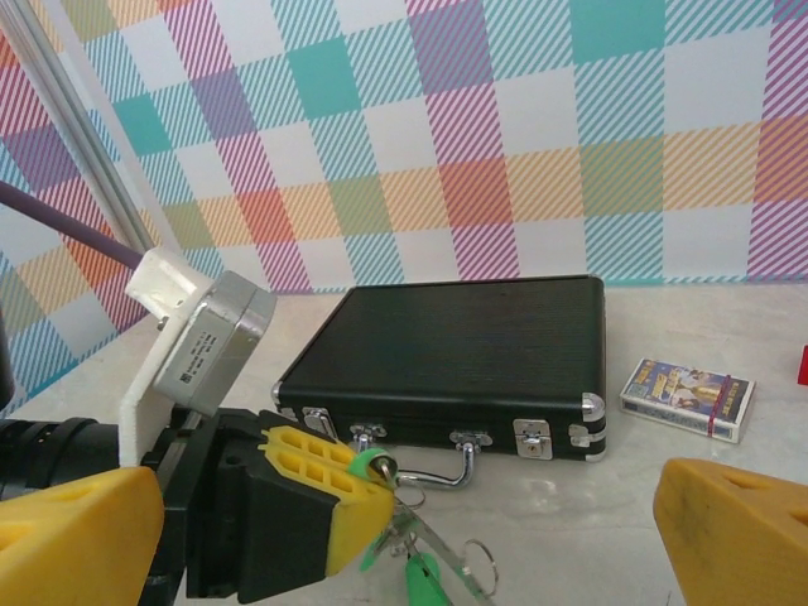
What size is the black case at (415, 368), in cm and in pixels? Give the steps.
Real size ≈ 29.3 cm
Endpoints: (289, 368), (604, 368)
Apparent size = 604 − 289 = 315 px
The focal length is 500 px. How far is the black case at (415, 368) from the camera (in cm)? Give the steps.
Depth = focal length × real size ÷ apparent size = 500 × 29.3 ÷ 315 = 46.5 cm
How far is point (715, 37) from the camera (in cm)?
48.0
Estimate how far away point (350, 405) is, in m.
0.441
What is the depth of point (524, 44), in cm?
54.3
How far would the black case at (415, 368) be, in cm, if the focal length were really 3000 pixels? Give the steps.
Depth = focal length × real size ÷ apparent size = 3000 × 29.3 ÷ 315 = 279.0 cm
